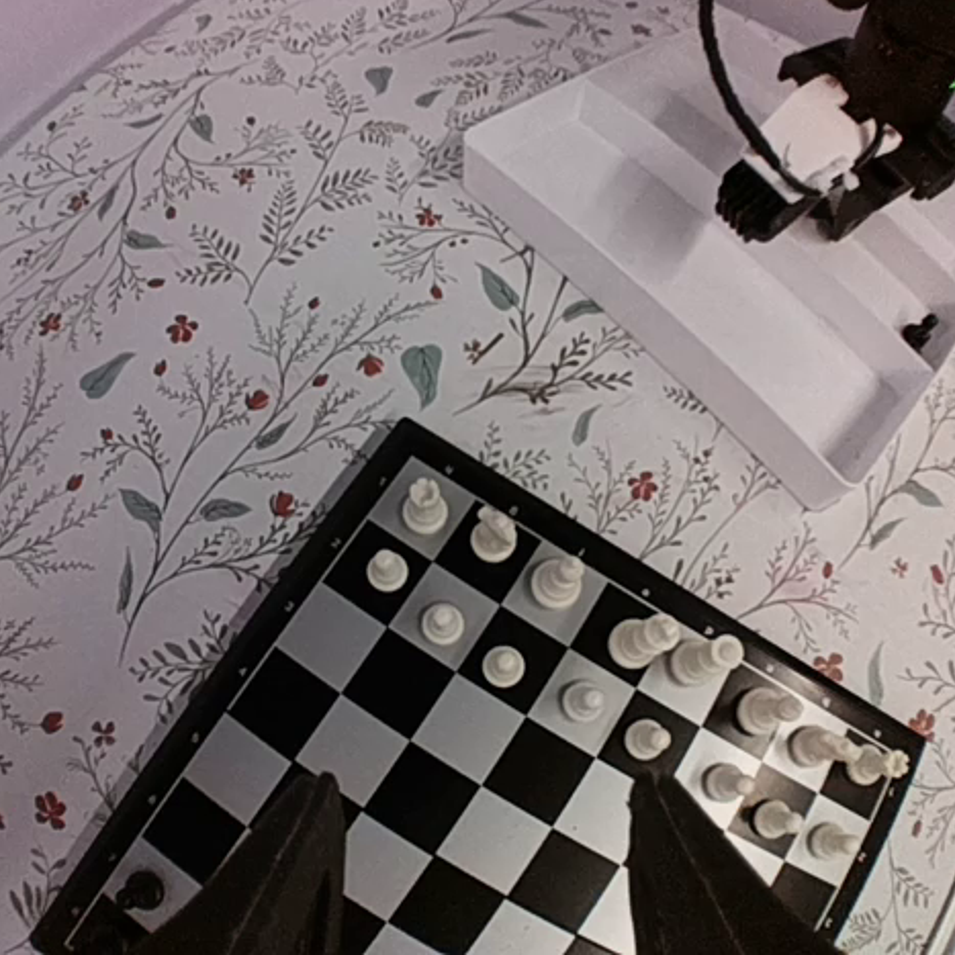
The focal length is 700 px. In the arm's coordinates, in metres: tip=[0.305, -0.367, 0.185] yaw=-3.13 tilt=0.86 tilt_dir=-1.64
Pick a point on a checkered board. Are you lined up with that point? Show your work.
Checkered board: pixel (487, 821)
Where the gripper would land, going straight down: (449, 770)
Gap right in the picture ≈ 0.014 m
Gap up in the picture ≈ -0.019 m
Picture right, in the arm's axes = (cos(yaw), sin(yaw)) = (cos(-3.13), sin(-3.13)) = (-1.000, -0.012)
Picture up, in the arm's axes = (-sin(yaw), cos(yaw)) = (0.012, -1.000)
Move = gap right * picture right + gap up * picture up = 0.014 * (-1.000, -0.012) + (-0.019) * (0.012, -1.000) = (-0.014, 0.019) m
New position = tip + move = (0.305, -0.367) + (-0.014, 0.019) = (0.291, -0.348) m
Length of the move = sqrt((-0.014)^2 + 0.019^2) = 0.024 m
Lined up (within 0.02 m)? 0.024 >= 0.02, so no
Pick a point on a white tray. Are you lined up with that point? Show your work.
White tray: pixel (780, 330)
Where the gripper would land, going straight down: (449, 770)
Gap right in the picture ≈ 0.174 m
Gap up in the picture ≈ 0.212 m
Picture right, in the arm's axes = (cos(yaw), sin(yaw)) = (cos(-3.13), sin(-3.13)) = (-1.000, -0.012)
Picture up, in the arm's axes = (-sin(yaw), cos(yaw)) = (0.012, -1.000)
Move = gap right * picture right + gap up * picture up = 0.174 * (-1.000, -0.012) + 0.212 * (0.012, -1.000) = (-0.171, -0.214) m
New position = tip + move = (0.305, -0.367) + (-0.171, -0.214) = (0.134, -0.581) m
Length of the move = sqrt((-0.171)^2 + (-0.214)^2) = 0.274 m
Lined up (within 0.02 m)? 0.274 >= 0.02, so no
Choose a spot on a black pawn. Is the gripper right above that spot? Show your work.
Black pawn: pixel (915, 336)
Where the gripper would land, going straight down: (449, 770)
Gap right in the picture ≈ 0.259 m
Gap up in the picture ≈ 0.208 m
Picture right, in the arm's axes = (cos(yaw), sin(yaw)) = (cos(-3.13), sin(-3.13)) = (-1.000, -0.012)
Picture up, in the arm's axes = (-sin(yaw), cos(yaw)) = (0.012, -1.000)
Move = gap right * picture right + gap up * picture up = 0.259 * (-1.000, -0.012) + 0.208 * (0.012, -1.000) = (-0.257, -0.211) m
New position = tip + move = (0.305, -0.367) + (-0.257, -0.211) = (0.048, -0.578) m
Length of the move = sqrt((-0.257)^2 + (-0.211)^2) = 0.333 m
Lined up (within 0.02 m)? 0.333 >= 0.02, so no
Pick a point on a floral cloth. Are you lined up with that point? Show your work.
Floral cloth: pixel (111, 387)
Where the gripper would land, going straight down: (449, 770)
Gap right in the picture ≈ -0.168 m
Gap up in the picture ≈ 0.165 m
Picture right, in the arm's axes = (cos(yaw), sin(yaw)) = (cos(-3.13), sin(-3.13)) = (-1.000, -0.012)
Picture up, in the arm's axes = (-sin(yaw), cos(yaw)) = (0.012, -1.000)
Move = gap right * picture right + gap up * picture up = -0.168 * (-1.000, -0.012) + 0.165 * (0.012, -1.000) = (0.170, -0.163) m
New position = tip + move = (0.305, -0.367) + (0.170, -0.163) = (0.475, -0.530) m
Length of the move = sqrt(0.170^2 + (-0.163)^2) = 0.236 m
Lined up (within 0.02 m)? 0.236 >= 0.02, so no
